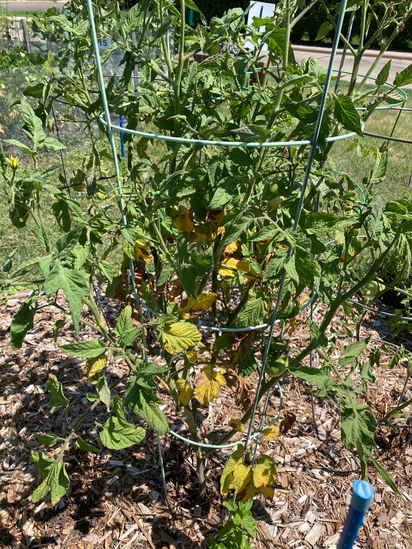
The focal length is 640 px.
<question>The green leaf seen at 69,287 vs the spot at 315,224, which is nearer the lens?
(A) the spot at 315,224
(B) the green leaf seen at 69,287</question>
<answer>B</answer>
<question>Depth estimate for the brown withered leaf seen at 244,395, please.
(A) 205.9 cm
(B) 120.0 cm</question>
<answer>B</answer>
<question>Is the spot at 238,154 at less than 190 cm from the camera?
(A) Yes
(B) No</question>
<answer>A</answer>
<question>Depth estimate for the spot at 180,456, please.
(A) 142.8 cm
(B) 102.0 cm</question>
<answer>A</answer>
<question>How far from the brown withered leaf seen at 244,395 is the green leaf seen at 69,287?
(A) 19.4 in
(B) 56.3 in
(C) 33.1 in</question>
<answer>A</answer>
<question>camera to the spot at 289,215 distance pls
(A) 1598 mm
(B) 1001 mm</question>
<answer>B</answer>
